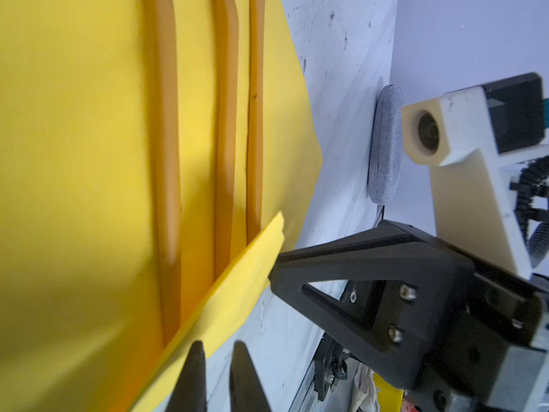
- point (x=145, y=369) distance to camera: 97mm
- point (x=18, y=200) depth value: 52mm
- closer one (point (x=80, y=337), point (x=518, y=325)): point (x=80, y=337)
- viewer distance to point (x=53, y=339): 65mm
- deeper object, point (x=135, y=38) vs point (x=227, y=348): point (x=227, y=348)
